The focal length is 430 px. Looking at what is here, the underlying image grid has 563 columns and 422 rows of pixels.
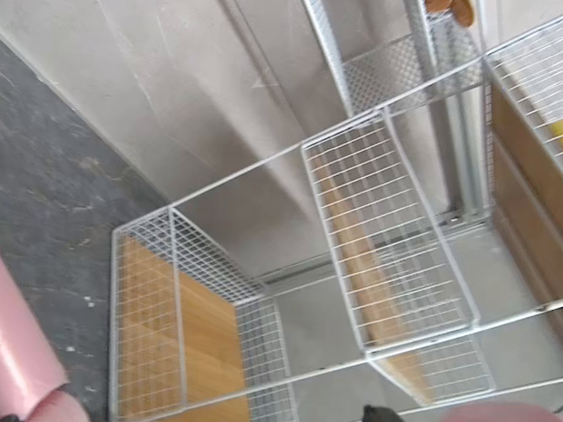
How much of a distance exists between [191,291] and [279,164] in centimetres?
22.5

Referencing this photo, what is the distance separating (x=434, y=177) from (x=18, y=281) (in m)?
0.648

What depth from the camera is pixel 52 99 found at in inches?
17.57

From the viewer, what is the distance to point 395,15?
20.62 inches

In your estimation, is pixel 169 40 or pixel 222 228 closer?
pixel 169 40

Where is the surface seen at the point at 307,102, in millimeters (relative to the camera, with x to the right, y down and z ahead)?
(29, -138, 596)

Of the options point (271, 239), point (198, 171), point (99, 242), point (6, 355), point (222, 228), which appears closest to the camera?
point (6, 355)

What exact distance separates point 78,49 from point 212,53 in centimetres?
15.5

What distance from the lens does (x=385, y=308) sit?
1.144 ft

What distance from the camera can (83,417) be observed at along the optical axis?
0.296m

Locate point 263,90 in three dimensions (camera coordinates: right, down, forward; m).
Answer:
(-0.027, -0.147, 0.564)

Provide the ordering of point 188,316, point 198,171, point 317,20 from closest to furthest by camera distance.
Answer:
point 317,20
point 188,316
point 198,171

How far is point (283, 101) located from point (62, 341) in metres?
0.386

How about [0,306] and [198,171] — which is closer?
[0,306]

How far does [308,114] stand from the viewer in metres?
0.613

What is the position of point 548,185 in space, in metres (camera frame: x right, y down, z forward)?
(0.200, -0.019, 0.383)

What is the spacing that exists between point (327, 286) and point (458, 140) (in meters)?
0.370

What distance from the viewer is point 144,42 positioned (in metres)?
0.471

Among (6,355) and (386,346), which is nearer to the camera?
(6,355)

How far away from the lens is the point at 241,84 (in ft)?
1.791

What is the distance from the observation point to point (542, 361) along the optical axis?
733 millimetres

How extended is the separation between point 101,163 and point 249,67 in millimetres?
214

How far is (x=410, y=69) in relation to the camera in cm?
56.7
